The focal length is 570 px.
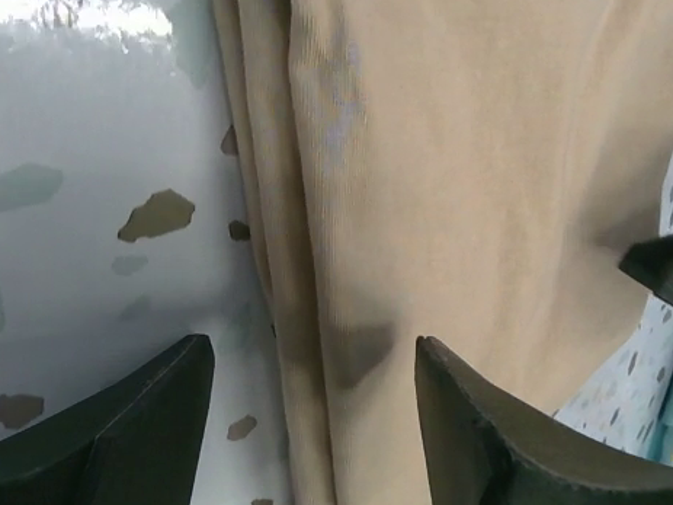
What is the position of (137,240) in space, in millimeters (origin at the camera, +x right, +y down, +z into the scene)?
(-46, -3, 132)

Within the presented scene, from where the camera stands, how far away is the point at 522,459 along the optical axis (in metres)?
0.070

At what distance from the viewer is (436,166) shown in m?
0.154

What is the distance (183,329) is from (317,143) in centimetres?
6.1

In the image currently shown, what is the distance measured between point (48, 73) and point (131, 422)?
0.069 meters

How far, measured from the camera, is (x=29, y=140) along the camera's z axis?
0.110 m

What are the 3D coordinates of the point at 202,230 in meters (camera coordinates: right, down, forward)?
(-0.033, -0.005, 0.142)

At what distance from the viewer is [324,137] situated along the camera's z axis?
124mm

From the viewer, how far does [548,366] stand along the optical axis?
248 mm

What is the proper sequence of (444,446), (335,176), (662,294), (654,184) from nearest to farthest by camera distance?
(444,446), (335,176), (662,294), (654,184)

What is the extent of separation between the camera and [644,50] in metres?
0.222

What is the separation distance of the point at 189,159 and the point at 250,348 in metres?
0.059

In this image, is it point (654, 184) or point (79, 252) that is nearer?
point (79, 252)

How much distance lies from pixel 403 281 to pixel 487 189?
4.3cm

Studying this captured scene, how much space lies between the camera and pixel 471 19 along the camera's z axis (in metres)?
0.149

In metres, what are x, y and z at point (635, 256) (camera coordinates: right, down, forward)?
(0.124, 0.002, 0.232)

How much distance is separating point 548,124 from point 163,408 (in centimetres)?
14.8

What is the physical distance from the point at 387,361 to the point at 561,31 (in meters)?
0.117

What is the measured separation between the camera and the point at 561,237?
0.220 m

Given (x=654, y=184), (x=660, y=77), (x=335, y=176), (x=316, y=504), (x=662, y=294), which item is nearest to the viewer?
(x=335, y=176)

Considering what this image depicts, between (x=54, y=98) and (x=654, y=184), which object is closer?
(x=54, y=98)

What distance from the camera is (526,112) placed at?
17.7cm
